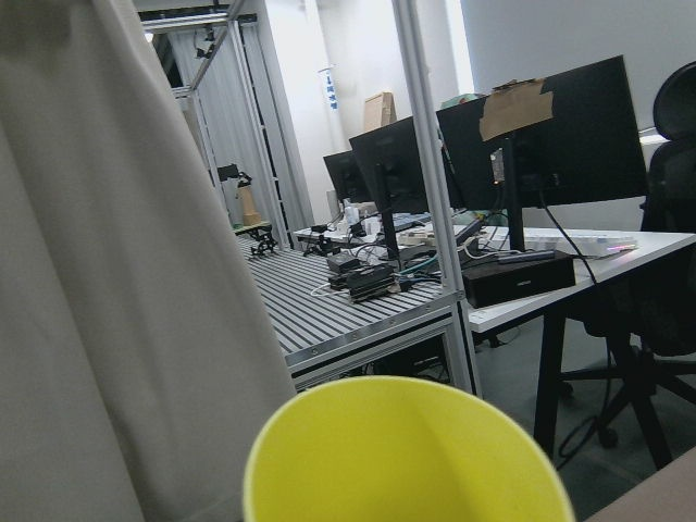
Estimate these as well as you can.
The camera sees the point at 676,221 at a depth of 139.2 centimetres.
The distance separating the point at 158,100 and the point at 298,371 is roughly 47.5 centimetres.
From where the picture was taken, the point at 511,111 is about 123.5 centimetres away.
Taking depth into account, the point at 282,282 and the point at 676,221 are 111.0 centimetres apart.
